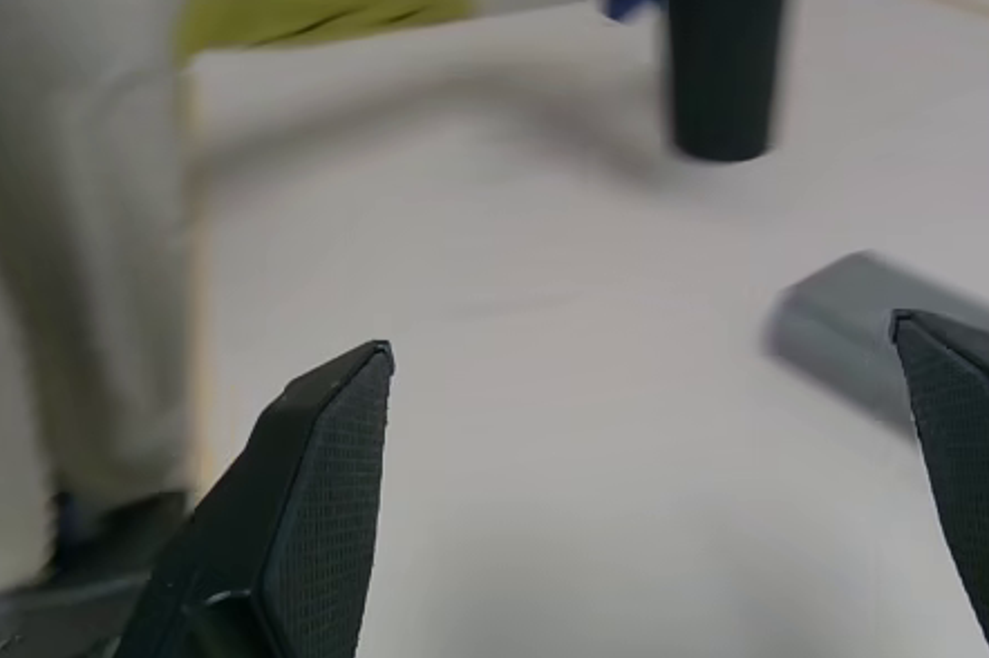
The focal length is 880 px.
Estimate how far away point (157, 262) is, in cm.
122.0
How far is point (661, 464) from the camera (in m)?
0.291
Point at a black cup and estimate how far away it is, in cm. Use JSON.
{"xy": [726, 12], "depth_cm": 44.2}
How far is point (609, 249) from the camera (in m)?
0.413
